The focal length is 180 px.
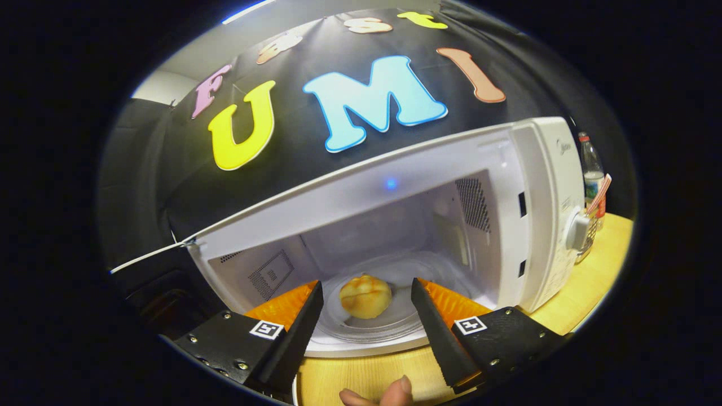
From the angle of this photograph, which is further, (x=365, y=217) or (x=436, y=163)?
(x=365, y=217)

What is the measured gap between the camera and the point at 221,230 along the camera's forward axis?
11.3cm

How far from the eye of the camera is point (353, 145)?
42.5cm

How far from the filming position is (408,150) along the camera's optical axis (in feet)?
0.344

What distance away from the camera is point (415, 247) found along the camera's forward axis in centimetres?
38.0

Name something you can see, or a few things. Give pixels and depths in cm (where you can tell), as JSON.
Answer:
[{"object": "bun", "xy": [365, 296], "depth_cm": 21.1}, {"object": "glass turntable", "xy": [390, 330]}, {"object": "wooden table", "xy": [586, 282]}, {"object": "door", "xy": [153, 259]}, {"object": "bottle", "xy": [593, 169]}]

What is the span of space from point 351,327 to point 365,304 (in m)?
0.048

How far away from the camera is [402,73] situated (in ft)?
1.236

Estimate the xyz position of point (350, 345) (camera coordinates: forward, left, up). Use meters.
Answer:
(0.166, 0.020, -0.189)

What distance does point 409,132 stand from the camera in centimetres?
40.8

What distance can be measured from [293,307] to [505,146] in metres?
0.202

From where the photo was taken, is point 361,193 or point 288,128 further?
point 288,128

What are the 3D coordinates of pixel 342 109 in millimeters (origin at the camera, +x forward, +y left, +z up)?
(411, 61, 302)

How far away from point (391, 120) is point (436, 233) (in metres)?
0.323

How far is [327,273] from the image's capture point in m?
0.388

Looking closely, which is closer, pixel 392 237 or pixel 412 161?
pixel 412 161

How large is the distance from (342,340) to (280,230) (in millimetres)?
188

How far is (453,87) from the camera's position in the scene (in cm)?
36.8
